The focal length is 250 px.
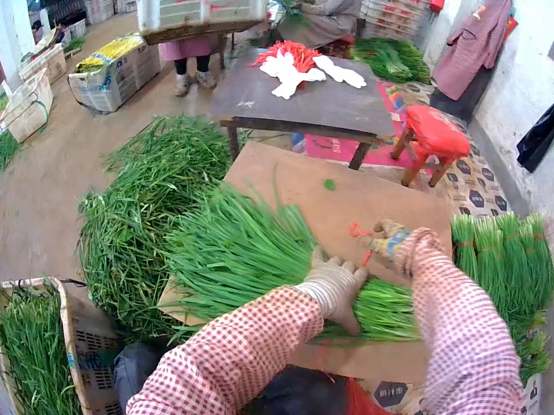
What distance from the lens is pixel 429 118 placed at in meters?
0.851

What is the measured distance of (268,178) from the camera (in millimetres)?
592

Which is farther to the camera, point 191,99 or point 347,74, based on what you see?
point 191,99

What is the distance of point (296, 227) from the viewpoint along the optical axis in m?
0.514

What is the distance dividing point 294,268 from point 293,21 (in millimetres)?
1552

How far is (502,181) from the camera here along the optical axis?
1.133 m

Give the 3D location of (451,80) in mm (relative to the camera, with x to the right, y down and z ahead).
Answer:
(1285, -941, 1308)

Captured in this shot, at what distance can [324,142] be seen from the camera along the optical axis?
121.1 cm

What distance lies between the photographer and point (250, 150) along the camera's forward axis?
63.8cm

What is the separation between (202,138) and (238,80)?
451mm

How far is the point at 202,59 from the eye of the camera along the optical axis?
1.434 metres

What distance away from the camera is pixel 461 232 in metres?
0.743

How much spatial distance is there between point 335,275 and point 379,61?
80.41 inches

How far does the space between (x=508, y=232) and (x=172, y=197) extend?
58.16 inches

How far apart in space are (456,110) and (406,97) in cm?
43.9

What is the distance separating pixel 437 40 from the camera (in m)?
1.461

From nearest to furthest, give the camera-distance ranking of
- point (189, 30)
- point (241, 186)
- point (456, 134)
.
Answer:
1. point (241, 186)
2. point (456, 134)
3. point (189, 30)

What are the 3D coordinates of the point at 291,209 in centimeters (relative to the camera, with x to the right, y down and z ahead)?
(3.1, 0.5, 54.7)

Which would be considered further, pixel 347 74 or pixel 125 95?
pixel 125 95

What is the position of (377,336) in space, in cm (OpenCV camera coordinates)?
(17.9, 24.1, 38.1)

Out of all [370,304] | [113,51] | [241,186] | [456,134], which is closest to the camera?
[370,304]

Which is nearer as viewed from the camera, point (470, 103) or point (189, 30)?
point (189, 30)

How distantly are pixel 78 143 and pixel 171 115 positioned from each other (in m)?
0.815
